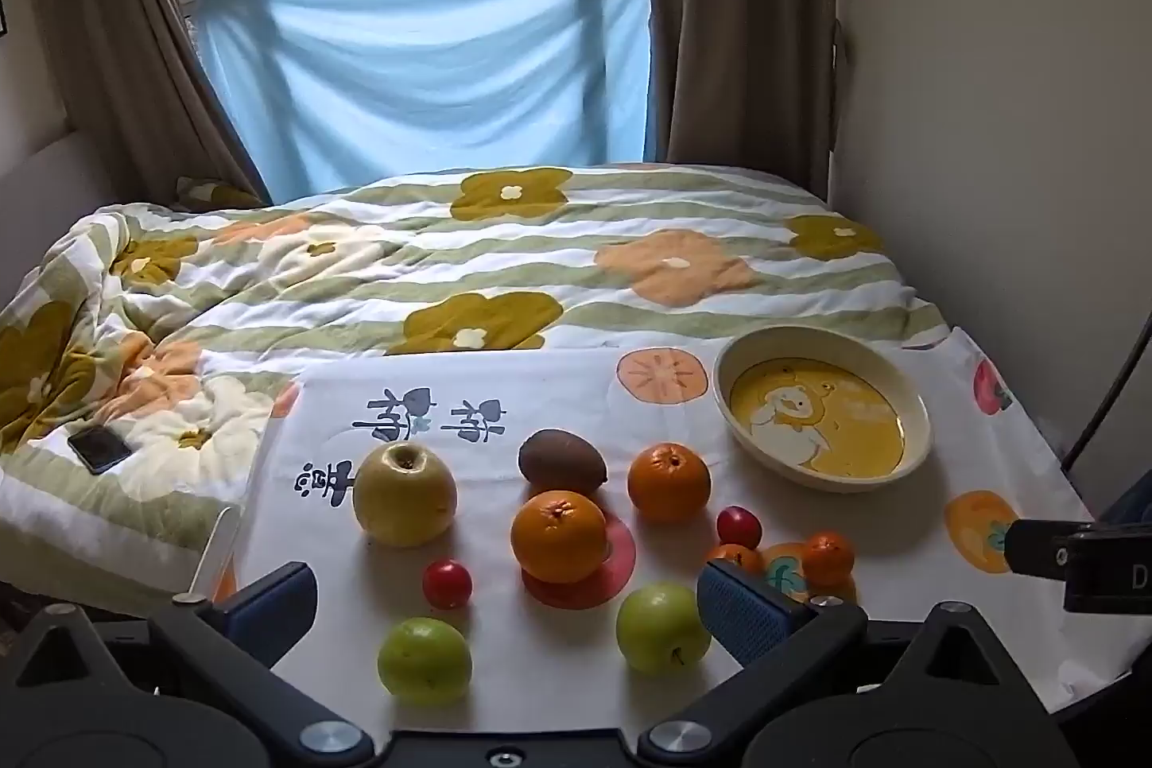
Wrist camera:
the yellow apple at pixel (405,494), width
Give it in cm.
I'd put it at 7.1 cm.

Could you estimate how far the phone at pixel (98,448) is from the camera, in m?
The camera is 0.808 m from the phone at pixel (98,448).

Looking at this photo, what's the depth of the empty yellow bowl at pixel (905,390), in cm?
I'd estimate 44.7 cm.

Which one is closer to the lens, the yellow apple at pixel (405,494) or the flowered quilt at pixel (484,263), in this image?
The yellow apple is in front.

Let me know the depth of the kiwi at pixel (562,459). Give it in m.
Approximately 0.424 m.

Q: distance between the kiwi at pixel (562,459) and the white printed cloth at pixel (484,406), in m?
Close to 0.118 m.

